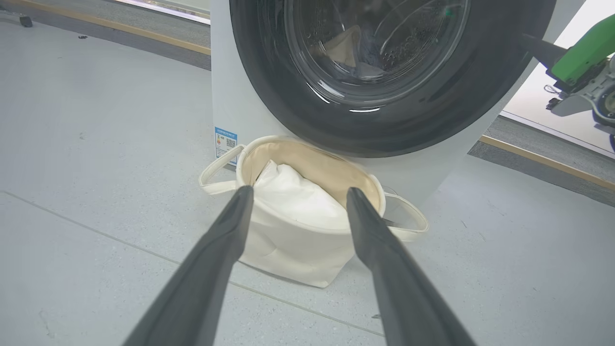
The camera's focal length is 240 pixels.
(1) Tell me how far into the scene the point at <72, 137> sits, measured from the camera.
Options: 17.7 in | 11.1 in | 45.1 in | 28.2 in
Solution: 28.2 in
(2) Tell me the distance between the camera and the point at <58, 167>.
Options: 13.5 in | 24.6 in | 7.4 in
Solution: 24.6 in
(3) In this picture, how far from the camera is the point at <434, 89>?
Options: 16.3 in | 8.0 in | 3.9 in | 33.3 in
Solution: 16.3 in
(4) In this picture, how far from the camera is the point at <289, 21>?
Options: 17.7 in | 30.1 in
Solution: 17.7 in
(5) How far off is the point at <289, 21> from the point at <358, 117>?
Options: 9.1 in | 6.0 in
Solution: 9.1 in
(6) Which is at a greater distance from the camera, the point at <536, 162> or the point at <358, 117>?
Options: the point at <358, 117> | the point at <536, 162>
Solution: the point at <536, 162>
